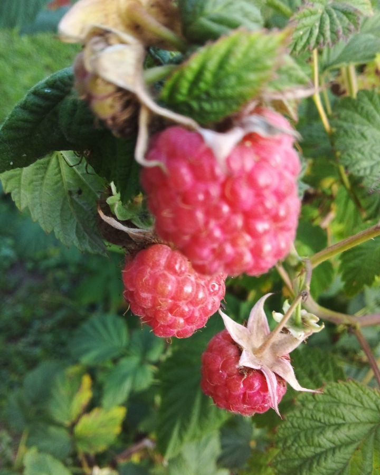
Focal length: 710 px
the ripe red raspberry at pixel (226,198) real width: 2 cm
